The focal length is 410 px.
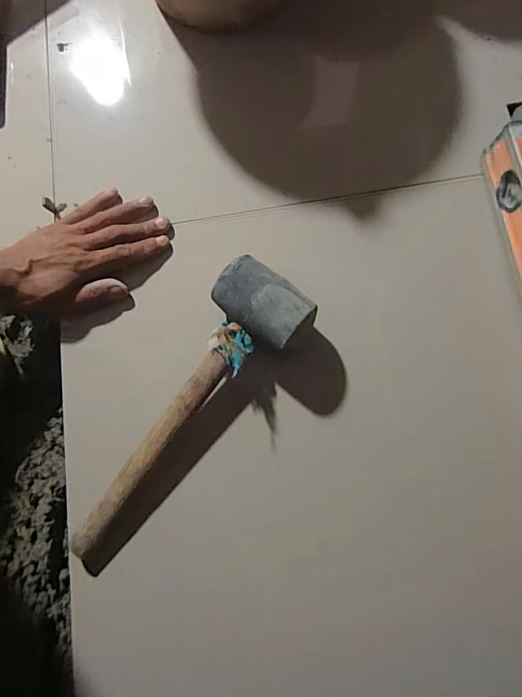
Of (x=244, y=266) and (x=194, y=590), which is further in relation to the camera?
(x=194, y=590)

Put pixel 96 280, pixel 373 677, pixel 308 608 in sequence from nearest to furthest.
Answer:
pixel 96 280 < pixel 373 677 < pixel 308 608

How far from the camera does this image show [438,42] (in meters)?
0.46

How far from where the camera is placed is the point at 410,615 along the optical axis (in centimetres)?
48.2

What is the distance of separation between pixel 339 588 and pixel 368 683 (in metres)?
0.08

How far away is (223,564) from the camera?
0.54 meters

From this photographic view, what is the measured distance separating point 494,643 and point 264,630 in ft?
0.74

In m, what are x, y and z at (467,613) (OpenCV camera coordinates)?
(0.203, 0.253, 0.462)

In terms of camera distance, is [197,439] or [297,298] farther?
[197,439]

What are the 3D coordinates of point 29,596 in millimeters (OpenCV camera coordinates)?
(-227, 233, 439)

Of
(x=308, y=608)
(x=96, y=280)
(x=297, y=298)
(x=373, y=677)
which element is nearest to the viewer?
(x=297, y=298)

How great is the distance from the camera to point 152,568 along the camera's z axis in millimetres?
533

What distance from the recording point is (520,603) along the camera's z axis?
0.45 meters

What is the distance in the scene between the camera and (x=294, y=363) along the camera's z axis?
0.42m

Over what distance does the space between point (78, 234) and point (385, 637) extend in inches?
20.48

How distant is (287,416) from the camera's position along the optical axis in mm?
431

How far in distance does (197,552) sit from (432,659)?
0.872ft

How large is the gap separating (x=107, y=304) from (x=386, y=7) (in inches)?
21.54

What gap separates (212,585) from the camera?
0.53m

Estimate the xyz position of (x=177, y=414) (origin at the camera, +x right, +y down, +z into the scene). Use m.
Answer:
(-0.080, 0.056, 0.399)

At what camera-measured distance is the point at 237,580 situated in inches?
20.96

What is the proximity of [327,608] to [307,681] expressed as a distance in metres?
0.06
